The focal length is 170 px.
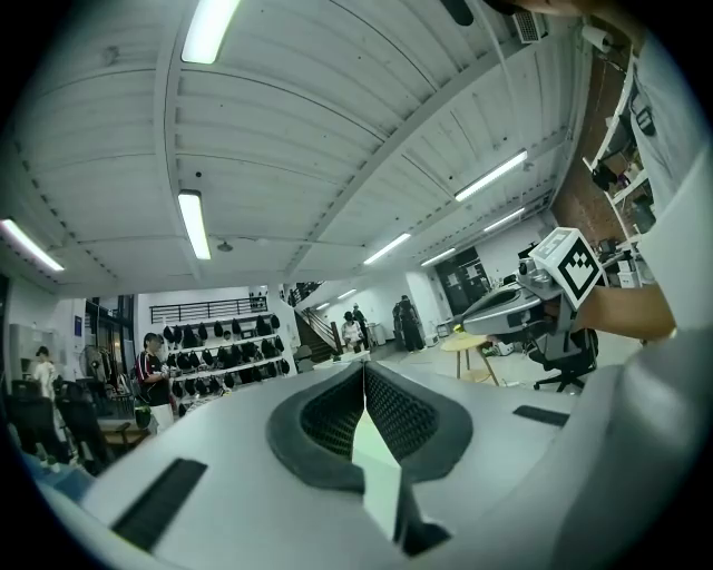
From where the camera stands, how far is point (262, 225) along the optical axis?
2145mm

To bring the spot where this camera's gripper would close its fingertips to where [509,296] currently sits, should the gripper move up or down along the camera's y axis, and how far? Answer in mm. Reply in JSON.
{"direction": "up", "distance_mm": 31}

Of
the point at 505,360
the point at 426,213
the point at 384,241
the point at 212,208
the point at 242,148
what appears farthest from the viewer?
the point at 384,241

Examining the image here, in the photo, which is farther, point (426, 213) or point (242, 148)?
point (426, 213)

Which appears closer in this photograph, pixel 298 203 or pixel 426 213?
pixel 298 203

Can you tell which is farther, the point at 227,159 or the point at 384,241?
the point at 384,241

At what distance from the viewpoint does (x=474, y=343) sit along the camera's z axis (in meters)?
1.424

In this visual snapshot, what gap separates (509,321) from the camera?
15.9 centimetres

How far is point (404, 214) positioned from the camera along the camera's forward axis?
2917 millimetres

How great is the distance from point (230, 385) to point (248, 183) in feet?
9.339

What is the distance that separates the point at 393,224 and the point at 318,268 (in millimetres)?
2211

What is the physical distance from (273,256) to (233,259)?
75.4 centimetres

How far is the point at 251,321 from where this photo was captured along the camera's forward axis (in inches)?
105.46

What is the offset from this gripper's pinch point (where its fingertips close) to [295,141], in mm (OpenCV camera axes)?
(-580, -1320, 1104)

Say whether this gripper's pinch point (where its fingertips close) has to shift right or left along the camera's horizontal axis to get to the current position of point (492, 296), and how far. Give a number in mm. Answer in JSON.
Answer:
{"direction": "right", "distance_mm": 196}

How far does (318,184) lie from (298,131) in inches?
27.30

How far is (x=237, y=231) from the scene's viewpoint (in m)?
2.048

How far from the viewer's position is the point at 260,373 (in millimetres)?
2383

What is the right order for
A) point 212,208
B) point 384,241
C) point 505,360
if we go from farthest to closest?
point 384,241, point 505,360, point 212,208

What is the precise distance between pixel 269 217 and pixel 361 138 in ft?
4.992

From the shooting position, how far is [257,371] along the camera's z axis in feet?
7.765

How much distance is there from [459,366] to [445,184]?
8.617 feet

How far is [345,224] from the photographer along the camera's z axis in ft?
9.074

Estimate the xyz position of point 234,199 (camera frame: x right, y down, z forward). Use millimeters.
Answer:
(-1424, -933, 1556)

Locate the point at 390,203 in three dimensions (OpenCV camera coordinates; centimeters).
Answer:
(50.3, -124.5, 251.3)

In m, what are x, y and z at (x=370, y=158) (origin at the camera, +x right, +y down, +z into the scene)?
(0.127, -1.357, 1.615)

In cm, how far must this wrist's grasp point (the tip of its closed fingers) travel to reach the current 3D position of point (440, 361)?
374.9
